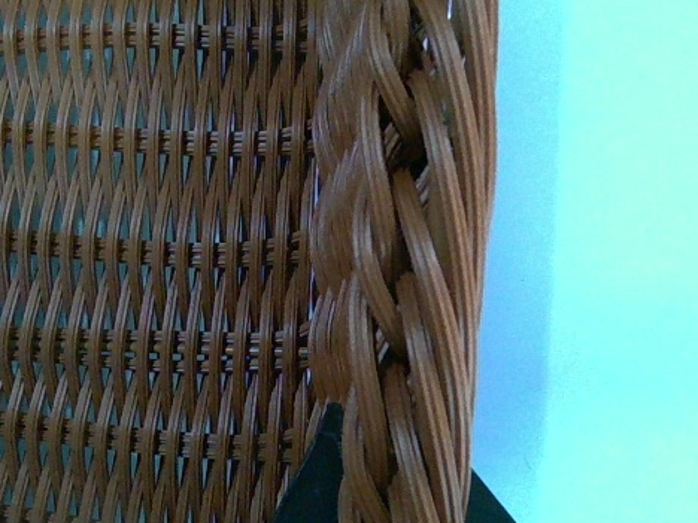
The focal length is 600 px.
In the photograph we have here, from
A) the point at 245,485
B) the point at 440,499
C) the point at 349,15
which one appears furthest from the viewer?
the point at 245,485

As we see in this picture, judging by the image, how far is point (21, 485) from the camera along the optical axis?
0.447 feet

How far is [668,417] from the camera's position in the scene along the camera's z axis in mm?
130

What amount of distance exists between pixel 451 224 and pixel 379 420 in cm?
2.4

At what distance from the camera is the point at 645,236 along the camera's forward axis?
5.28 inches

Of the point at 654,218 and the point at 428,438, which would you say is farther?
the point at 654,218

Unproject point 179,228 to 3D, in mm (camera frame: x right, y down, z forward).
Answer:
(-39, -7, 136)

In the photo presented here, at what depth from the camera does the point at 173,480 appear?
5.11 inches

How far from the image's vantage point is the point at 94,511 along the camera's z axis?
0.132 m

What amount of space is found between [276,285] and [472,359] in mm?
72

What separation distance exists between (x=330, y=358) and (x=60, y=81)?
97mm

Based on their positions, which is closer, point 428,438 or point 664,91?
point 428,438

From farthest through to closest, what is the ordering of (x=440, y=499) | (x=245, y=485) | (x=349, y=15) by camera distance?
(x=245, y=485), (x=349, y=15), (x=440, y=499)

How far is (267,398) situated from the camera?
130 mm

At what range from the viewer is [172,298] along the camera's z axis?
135mm

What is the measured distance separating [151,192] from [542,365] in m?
0.097

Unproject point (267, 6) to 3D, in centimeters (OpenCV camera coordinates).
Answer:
(-1.9, -6.0, 14.1)

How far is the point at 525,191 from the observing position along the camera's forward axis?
0.446 feet

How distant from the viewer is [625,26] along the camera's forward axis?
13.9 centimetres

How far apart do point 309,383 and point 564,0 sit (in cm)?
10.5

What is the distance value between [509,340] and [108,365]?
0.304 ft

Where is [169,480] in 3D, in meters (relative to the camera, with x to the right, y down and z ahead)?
(-0.041, 0.049, 0.130)
